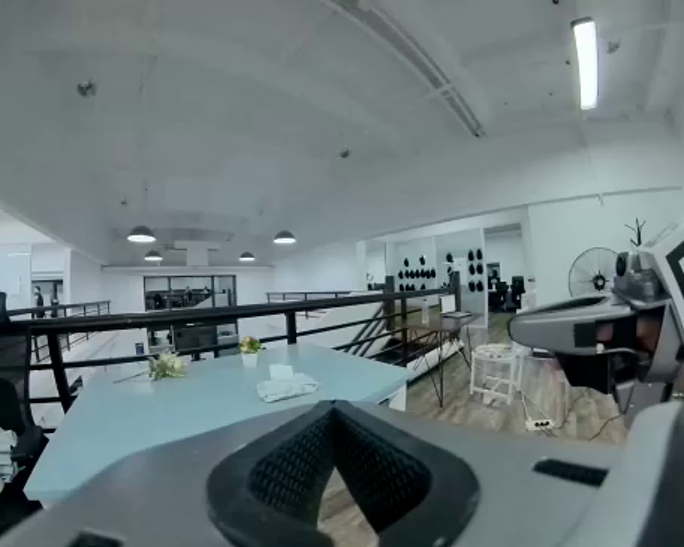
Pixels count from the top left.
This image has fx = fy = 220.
Q: From where the camera is, is point (174, 143) the more distant one compared to the pack at (288, 385)? Return a boolean.
A: true
Q: From where the camera is, is point (386, 158) the more distant one compared to point (213, 98)? Return a boolean.
A: true
Q: From where the camera is, is point (136, 183) the more distant one compared to point (473, 122)? Return a boolean.
A: true
Q: Under 8 m from the camera, point (294, 138)? Return a boolean.
A: true
Q: How far is point (356, 122) from where the picture was taken? Use metres. Leave out the unit.
A: 3.01
